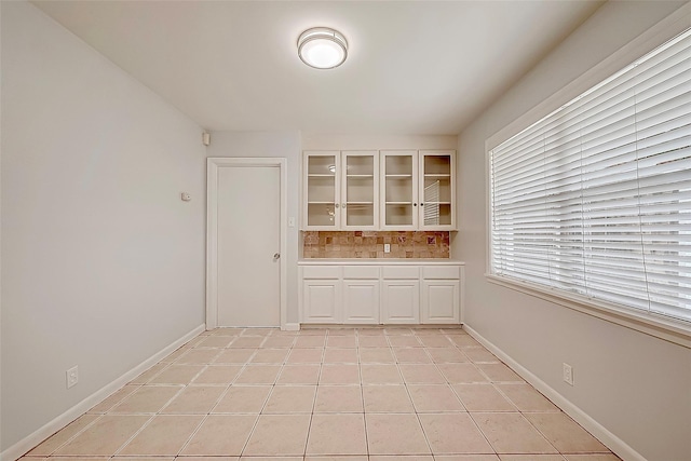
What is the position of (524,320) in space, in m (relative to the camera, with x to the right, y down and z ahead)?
(1.43, 0.72, 2.37)

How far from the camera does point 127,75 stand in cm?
233

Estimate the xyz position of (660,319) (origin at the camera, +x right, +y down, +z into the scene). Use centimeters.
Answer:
(141, 40, 133)

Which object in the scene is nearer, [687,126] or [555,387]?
[687,126]

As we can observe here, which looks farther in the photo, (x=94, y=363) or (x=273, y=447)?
(x=94, y=363)

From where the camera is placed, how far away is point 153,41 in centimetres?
195

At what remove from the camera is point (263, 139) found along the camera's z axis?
365 centimetres

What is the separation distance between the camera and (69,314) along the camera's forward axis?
1841 millimetres

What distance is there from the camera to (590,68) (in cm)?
172

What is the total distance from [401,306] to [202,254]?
2.48 metres

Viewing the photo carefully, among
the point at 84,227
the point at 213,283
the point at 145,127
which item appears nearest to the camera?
the point at 84,227

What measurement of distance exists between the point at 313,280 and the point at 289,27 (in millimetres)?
2604

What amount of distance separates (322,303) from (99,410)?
7.10ft

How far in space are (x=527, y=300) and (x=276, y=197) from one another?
9.26 ft

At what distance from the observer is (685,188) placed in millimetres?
1254

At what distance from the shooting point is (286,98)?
2.78m

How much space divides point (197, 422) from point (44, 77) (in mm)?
2234

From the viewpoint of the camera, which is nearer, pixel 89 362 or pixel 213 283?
pixel 89 362

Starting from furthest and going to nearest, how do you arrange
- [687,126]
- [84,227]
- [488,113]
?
[488,113]
[84,227]
[687,126]

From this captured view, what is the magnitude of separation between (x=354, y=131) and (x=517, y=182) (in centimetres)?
199

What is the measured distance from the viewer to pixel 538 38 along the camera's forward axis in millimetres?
1898

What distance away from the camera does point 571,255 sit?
1891 millimetres

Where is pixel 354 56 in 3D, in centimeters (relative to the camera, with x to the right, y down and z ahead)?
(6, -123, 210)
